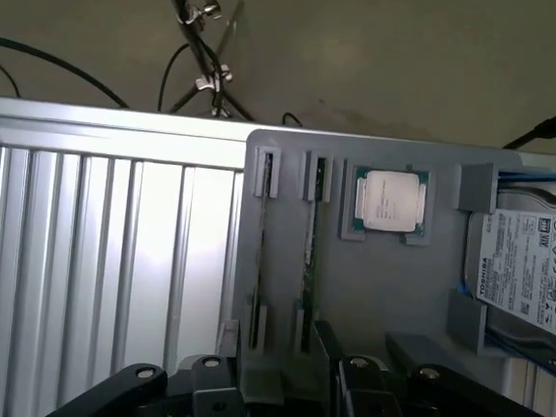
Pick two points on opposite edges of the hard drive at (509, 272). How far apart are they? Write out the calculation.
True span ≈ 9.6 cm
Edges: (509, 186), (509, 343)
Apparent span = 343 − 186 = 157 px
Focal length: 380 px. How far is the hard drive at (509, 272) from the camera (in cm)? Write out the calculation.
Depth = focal length × true span / apparent span = 380 × 9.6 / 157 = 23.2 cm
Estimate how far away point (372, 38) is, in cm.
114.6
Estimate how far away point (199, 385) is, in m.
0.088
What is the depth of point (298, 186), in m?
0.283
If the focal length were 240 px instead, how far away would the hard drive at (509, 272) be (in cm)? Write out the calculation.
Depth = focal length × true span / apparent span = 240 × 9.6 / 157 = 14.7 cm
